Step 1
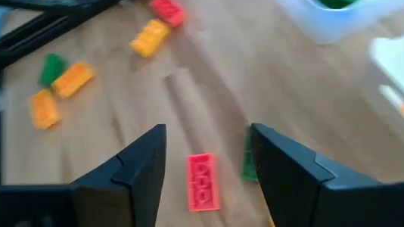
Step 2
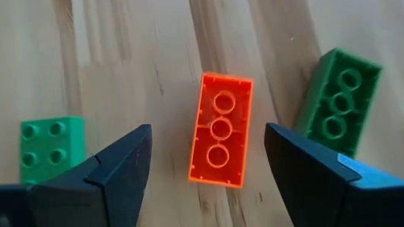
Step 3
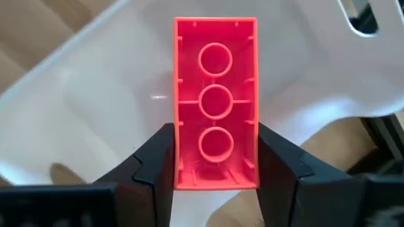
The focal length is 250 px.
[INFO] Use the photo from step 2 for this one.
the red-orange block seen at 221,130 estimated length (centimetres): 6.4
